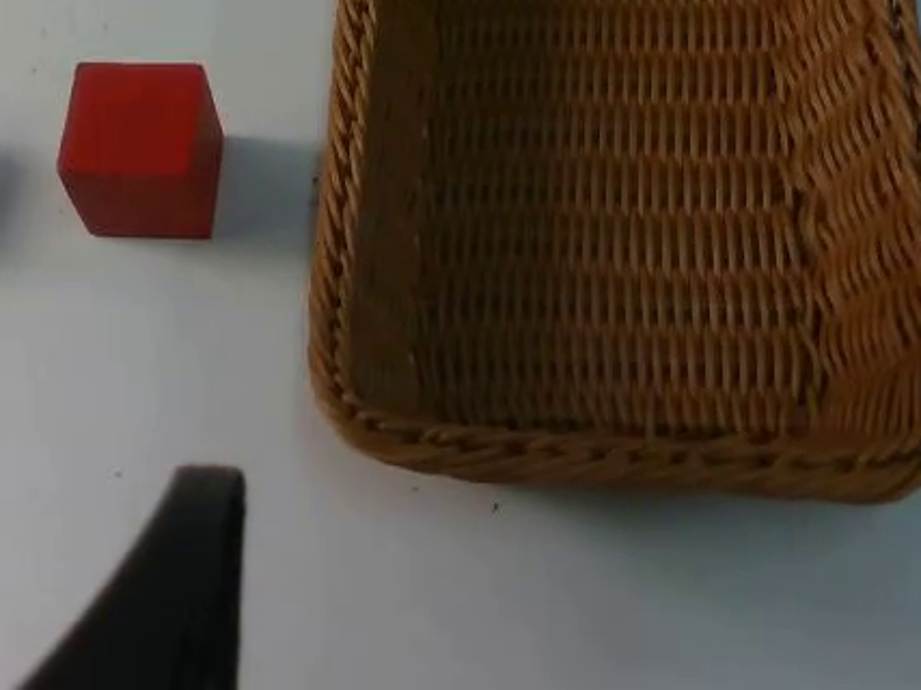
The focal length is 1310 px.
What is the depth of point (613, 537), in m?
0.440
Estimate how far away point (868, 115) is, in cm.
45.6
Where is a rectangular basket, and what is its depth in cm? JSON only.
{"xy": [352, 197], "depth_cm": 44.4}
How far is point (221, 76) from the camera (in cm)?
55.3
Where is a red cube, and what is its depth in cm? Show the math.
Position in the image: (141, 152)
Edges: (140, 63), (140, 238)
Apparent size = 238 − 63 = 175 px
Physical size ≈ 6.8 cm
Depth = focal length × physical size / apparent size = 1310 × 6.8 / 175 = 50.9 cm
